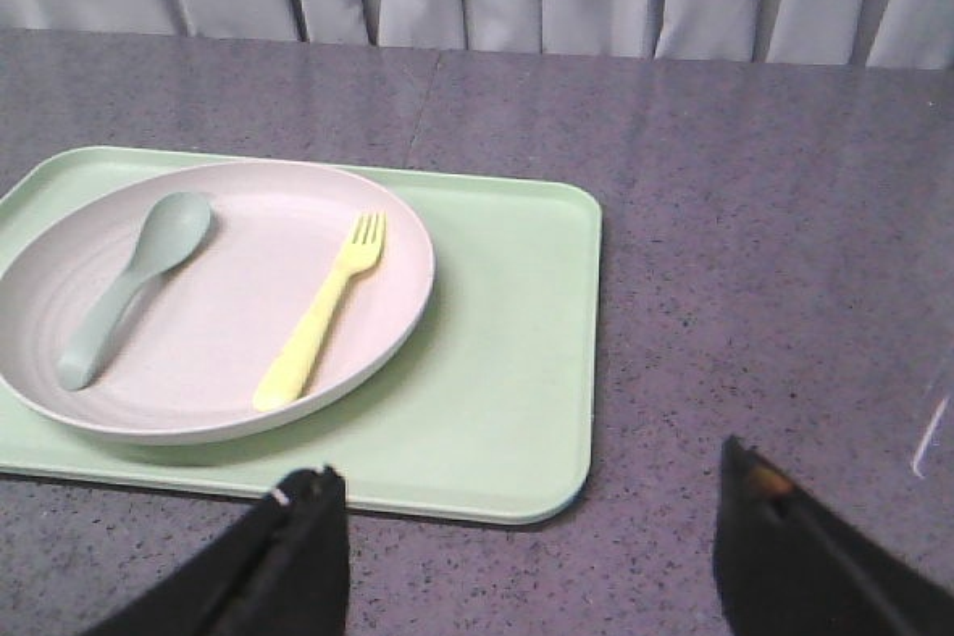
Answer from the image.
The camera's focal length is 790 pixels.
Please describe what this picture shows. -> A pink plate holding a grey-green spoon and a yellow fork rests on a light green tray, with a dark speckled surface beneath and the gripper's black fingers in the foreground.
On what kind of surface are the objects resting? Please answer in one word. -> Tabletop
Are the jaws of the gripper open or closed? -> They are open.
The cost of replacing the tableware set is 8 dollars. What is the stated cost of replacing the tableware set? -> The stated cost is 8 dollars.
the plate at [212, 297] less than 10 in from the end effector fingertips
Return JSON. -> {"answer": false}
